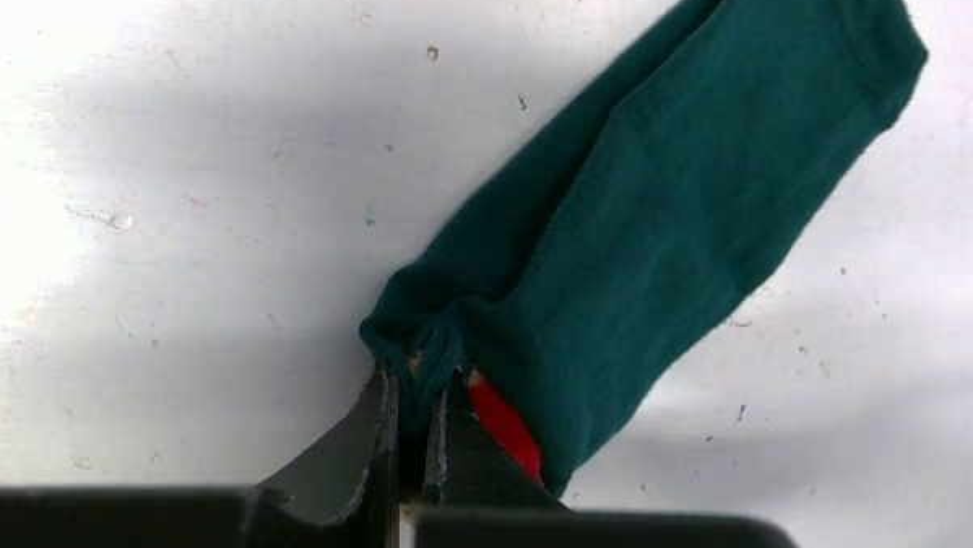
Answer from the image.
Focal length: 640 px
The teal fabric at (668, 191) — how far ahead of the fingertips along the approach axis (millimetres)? 55 mm.
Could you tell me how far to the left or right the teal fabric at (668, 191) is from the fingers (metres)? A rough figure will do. Right: 0.07 m.
